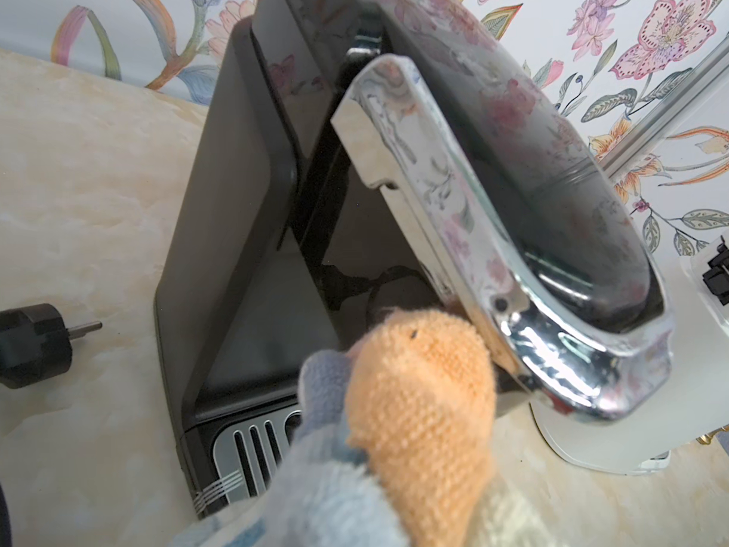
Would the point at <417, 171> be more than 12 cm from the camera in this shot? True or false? False.
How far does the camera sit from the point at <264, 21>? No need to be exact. ~16 cm.
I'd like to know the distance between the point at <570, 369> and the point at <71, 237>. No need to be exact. ~32 cm.
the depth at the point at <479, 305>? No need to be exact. ~8 cm.
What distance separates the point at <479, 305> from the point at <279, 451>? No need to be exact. ~20 cm.
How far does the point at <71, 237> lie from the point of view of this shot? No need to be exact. ~29 cm.
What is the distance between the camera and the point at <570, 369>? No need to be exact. ~8 cm.
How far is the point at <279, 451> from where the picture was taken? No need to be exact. ~24 cm.
